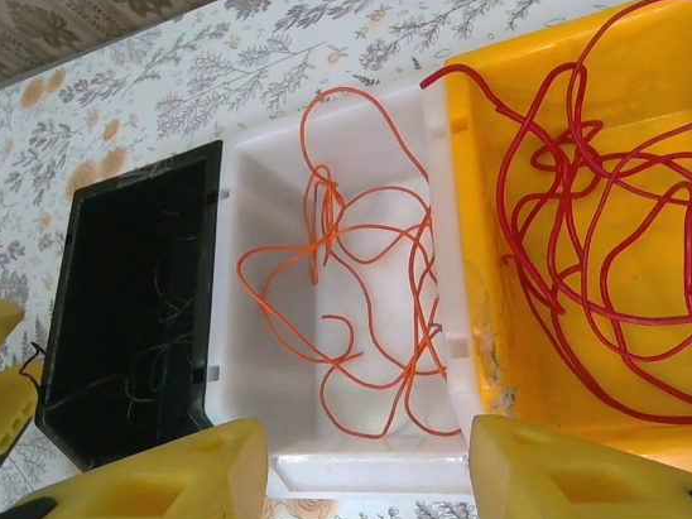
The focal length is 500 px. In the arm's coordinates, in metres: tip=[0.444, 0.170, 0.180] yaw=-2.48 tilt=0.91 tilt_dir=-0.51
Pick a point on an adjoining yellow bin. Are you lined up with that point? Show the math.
Adjoining yellow bin: at (470, 227)
Spot straight below the gripper: (518, 440)
Gap right in the picture ≈ 0.006 m (as if seen from straight overhead; perspective puts the point's pixel left of the landing spot)
Gap up in the picture ≈ 0.076 m
Picture right, in the arm's axes = (cos(yaw), sin(yaw)) = (cos(-2.48), sin(-2.48)) = (-0.789, -0.614)
Picture up, in the arm's axes = (-sin(yaw), cos(yaw)) = (0.614, -0.789)
Move = gap right × picture right + gap up × picture up = 0.006 × (-0.789, -0.614) + 0.076 × (0.614, -0.789) = (0.042, -0.064) m
Target = tip + move = (0.444, 0.170) + (0.042, -0.064) = (0.486, 0.106) m
Length of the move = √(0.042² + (-0.064)²) = 0.077 m
Lined up (within 0.02 m)? 0.077 ≥ 0.02, so no
